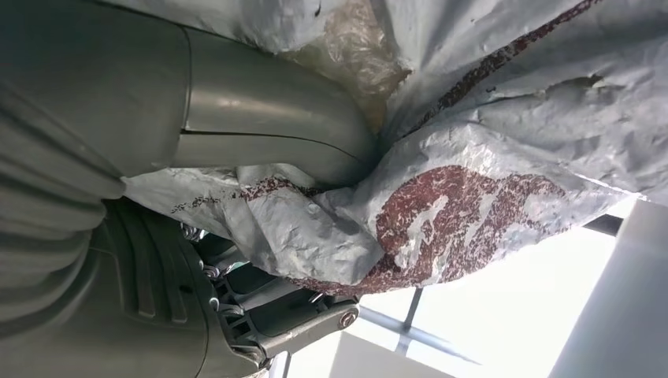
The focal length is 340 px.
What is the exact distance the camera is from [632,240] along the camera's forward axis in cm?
164.9

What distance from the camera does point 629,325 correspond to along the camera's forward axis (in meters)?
1.728

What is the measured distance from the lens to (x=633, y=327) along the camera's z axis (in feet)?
5.643

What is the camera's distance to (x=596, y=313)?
69.86 inches

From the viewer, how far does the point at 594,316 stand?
1.782 meters

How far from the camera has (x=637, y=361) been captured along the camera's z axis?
68.41 inches
